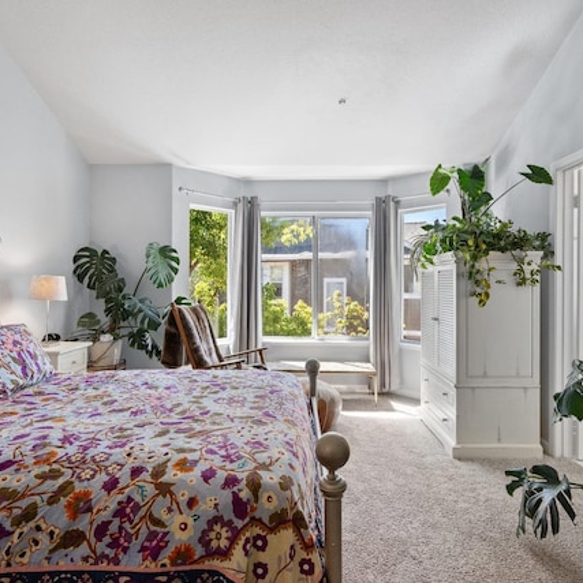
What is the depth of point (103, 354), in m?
3.893
